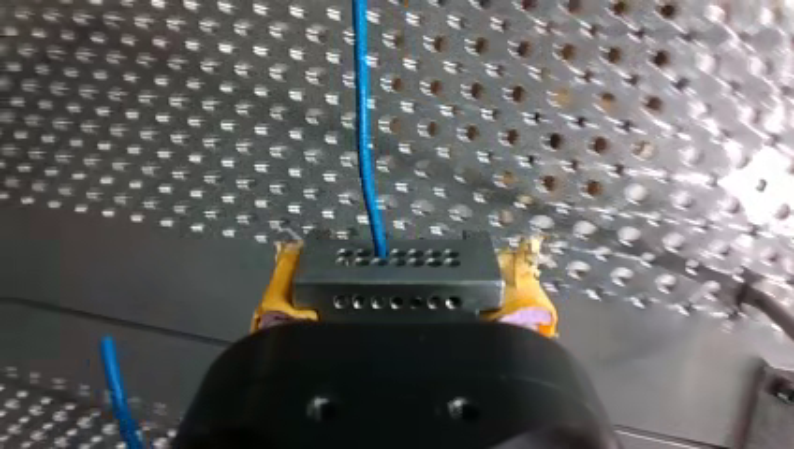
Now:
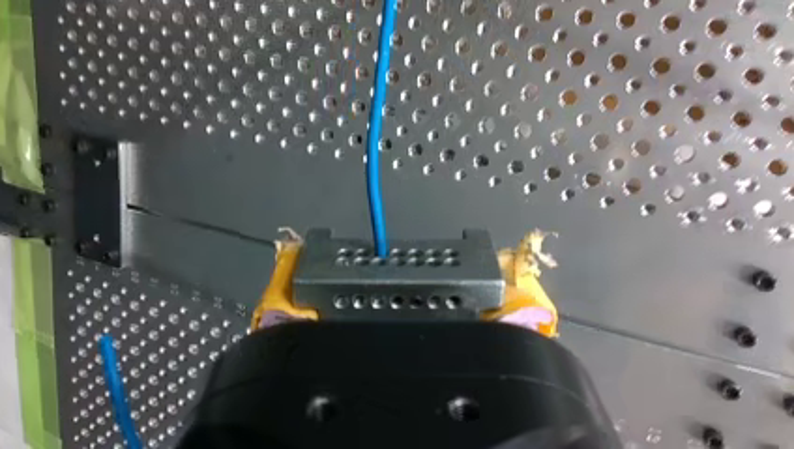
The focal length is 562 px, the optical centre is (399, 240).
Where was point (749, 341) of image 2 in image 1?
hidden
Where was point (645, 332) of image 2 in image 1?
hidden
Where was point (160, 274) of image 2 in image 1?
out of view
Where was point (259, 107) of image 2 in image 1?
out of view
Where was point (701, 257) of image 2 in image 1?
hidden
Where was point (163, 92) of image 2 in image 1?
out of view
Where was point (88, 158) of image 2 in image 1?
out of view
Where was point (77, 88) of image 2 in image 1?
out of view
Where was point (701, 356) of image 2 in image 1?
hidden
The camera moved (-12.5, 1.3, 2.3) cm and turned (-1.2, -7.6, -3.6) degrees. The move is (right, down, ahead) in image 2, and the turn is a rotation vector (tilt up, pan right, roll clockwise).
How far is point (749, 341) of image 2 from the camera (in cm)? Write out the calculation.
Match in image 1: hidden, so can't triangulate
Depth by eye ≈ 28.2 cm
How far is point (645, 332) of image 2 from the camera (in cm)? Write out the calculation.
Match in image 1: hidden, so can't triangulate
Depth by eye ≈ 30.2 cm
